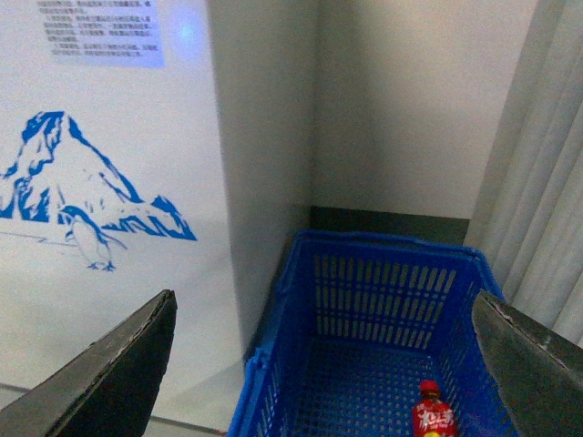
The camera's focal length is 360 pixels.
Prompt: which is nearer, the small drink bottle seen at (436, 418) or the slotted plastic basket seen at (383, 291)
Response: Of the two, the small drink bottle seen at (436, 418) and the slotted plastic basket seen at (383, 291), the one nearest the camera is the small drink bottle.

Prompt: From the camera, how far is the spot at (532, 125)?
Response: From the viewpoint of this photo, the spot at (532, 125) is 57.5 centimeters away.

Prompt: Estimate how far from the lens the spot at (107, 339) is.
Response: The spot at (107, 339) appears at a camera distance of 7.8 centimeters.

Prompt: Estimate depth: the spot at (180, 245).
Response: The distance between the lens and the spot at (180, 245) is 36.0 centimeters.

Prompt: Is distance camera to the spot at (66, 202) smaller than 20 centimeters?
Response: no

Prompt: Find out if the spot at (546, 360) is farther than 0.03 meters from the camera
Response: yes

